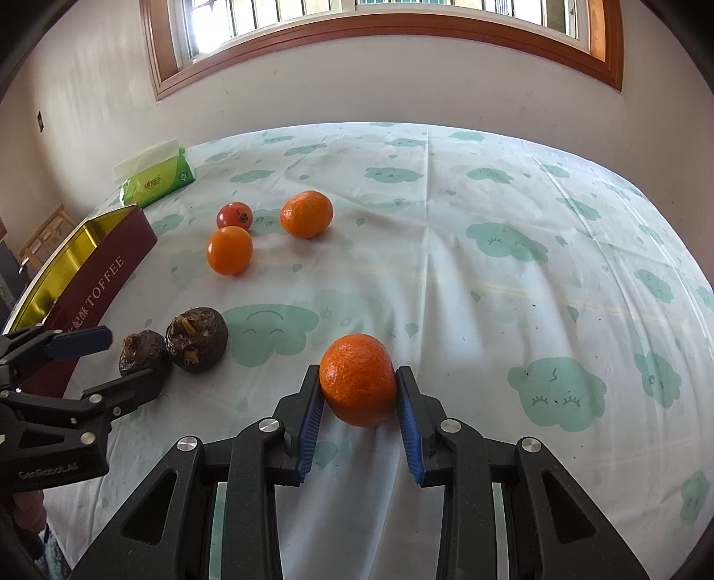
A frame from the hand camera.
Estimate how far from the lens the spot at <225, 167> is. 37.2 cm
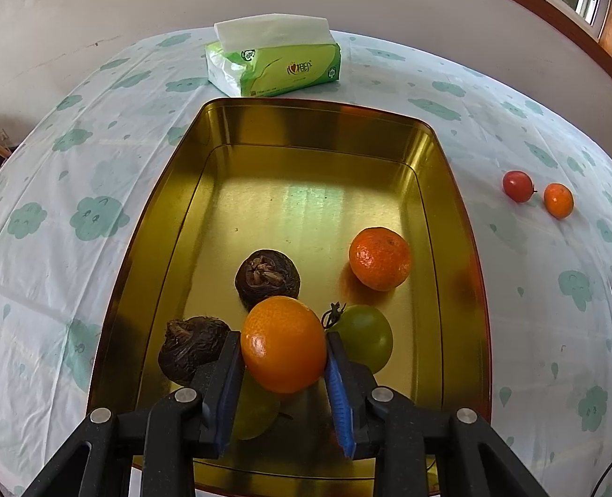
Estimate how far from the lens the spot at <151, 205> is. 13.7 cm
